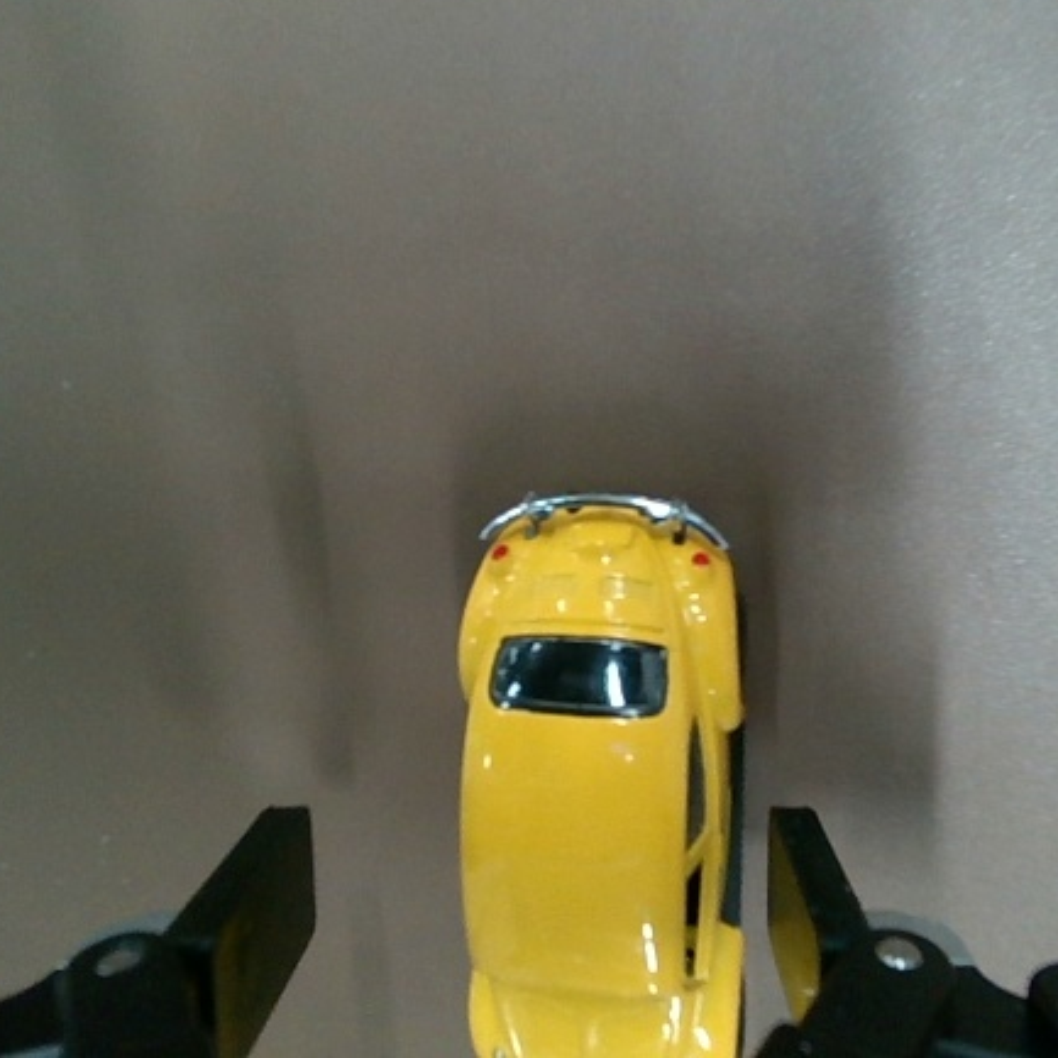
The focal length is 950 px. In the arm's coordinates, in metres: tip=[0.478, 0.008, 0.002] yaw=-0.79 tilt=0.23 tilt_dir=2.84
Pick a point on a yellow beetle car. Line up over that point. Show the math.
Yellow beetle car: pixel (597, 802)
Where the gripper would land: (539, 840)
Offset right in the image ≈ 0.015 m
Offset up in the image ≈ 0.021 m
Image right, in the arm's axes = (cos(yaw), sin(yaw)) = (cos(-0.79), sin(-0.79)) = (0.704, -0.710)
Image up, in the arm's axes = (-sin(yaw), cos(yaw)) = (0.710, 0.704)
Move = offset right × image right + offset up × image up = 0.015 × (0.704, -0.710) + 0.021 × (0.710, 0.704) = (0.025, 0.004) m
New position = tip + move = (0.478, 0.008) + (0.025, 0.004) = (0.503, 0.012) m
Distance to move = √(0.025² + 0.004²) = 0.025 m
Lined up before the move (within 0.02 m)? 0.025 ≥ 0.02, so no
